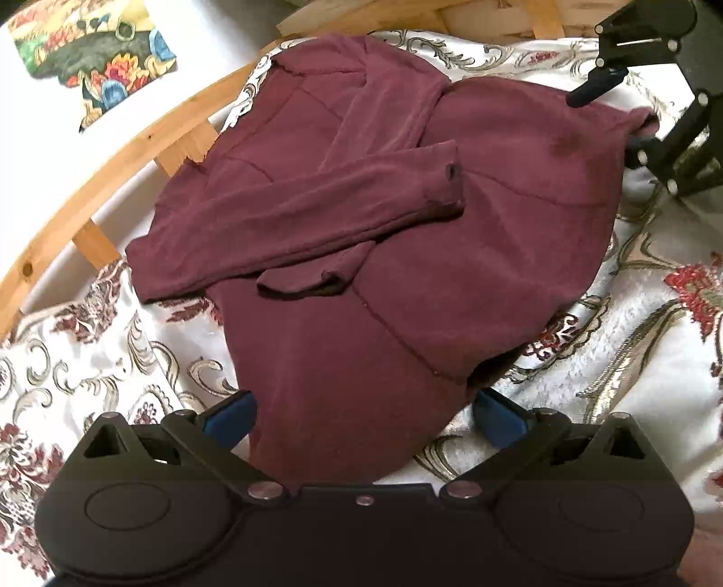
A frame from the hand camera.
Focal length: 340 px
For this image, determine the depth of the floral bedspread located at (x=633, y=361).
10.1 centimeters.

What's the as-the-crow-flies distance from the point at (x=452, y=314) to the point at (x=300, y=378)?
9.3 centimeters.

Find the depth of the point at (x=452, y=314).
18.1 centimeters.

Which is the more distant of the point at (x=296, y=108) and the point at (x=246, y=421)?
The point at (x=296, y=108).

What's the depth of the point at (x=408, y=399) in this frame?
15.9 centimeters.

For this image, determine the depth of the point at (x=300, y=378).
19.1 centimeters.

What's the depth of the point at (x=501, y=195) in this frame?
21.5 centimeters.

how far is it the floral bedspread located at (x=633, y=361) to the point at (x=408, y=399)
10.4 centimeters.

